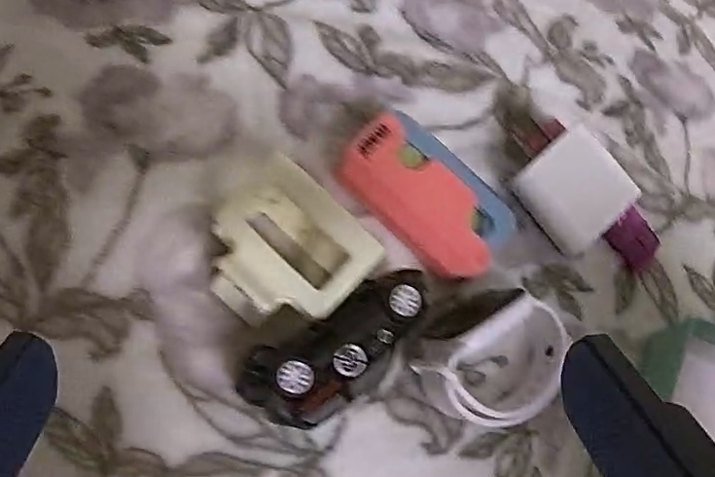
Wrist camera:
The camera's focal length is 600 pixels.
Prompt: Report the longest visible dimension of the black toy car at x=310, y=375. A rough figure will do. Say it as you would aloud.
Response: seven centimetres

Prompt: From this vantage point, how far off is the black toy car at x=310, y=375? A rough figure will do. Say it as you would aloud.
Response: seventeen centimetres

